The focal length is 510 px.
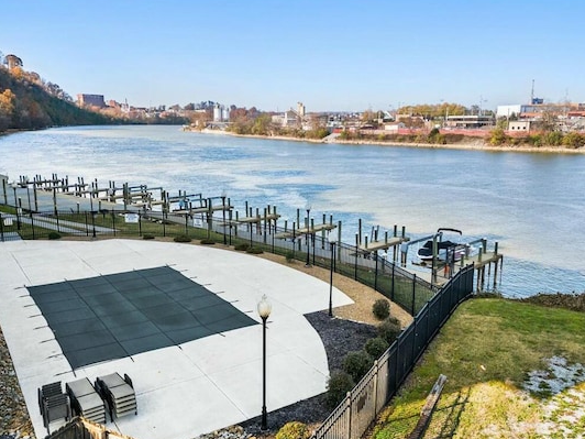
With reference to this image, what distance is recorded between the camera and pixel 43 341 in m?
13.0

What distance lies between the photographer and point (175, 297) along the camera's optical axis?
16381 millimetres

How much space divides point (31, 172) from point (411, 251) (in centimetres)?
6302

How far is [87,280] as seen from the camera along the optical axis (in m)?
18.0

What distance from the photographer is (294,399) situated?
10.4 metres

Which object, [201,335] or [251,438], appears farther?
[201,335]

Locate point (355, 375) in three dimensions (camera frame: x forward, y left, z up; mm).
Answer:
(10923, -1367, -3377)

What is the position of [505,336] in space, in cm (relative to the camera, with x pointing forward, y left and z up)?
(1238, -521, -286)

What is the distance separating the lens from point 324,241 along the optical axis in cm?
2820

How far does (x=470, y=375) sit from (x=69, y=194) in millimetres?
53259

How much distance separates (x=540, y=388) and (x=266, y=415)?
522 cm

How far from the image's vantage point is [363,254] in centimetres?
2384

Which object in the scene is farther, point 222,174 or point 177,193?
point 222,174

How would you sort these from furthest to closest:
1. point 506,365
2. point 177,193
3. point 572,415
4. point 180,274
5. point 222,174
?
point 222,174, point 177,193, point 180,274, point 506,365, point 572,415

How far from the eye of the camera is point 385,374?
367 inches

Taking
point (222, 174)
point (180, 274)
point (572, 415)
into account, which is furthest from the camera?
point (222, 174)

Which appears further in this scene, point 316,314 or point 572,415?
point 316,314

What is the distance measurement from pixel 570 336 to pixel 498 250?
70.6 feet

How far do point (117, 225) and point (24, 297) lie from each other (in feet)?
50.2

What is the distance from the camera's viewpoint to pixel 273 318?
14781 mm

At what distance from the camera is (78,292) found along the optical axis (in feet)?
54.7

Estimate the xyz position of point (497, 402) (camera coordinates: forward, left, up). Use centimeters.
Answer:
(924, -376, -335)

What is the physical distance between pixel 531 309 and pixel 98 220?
27381 mm
